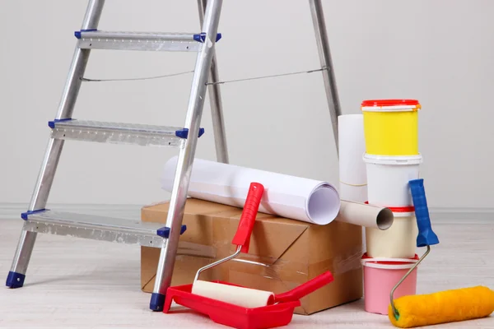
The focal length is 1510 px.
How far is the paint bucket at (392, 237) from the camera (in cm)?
354.7
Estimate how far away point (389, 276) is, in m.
3.561
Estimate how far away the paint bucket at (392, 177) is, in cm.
353.6
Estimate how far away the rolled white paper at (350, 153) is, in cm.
373.1
